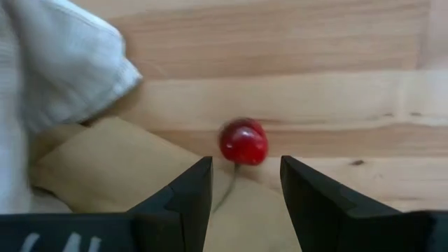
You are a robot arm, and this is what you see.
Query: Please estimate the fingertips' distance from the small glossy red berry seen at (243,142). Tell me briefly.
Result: Distance is 0.4 inches.
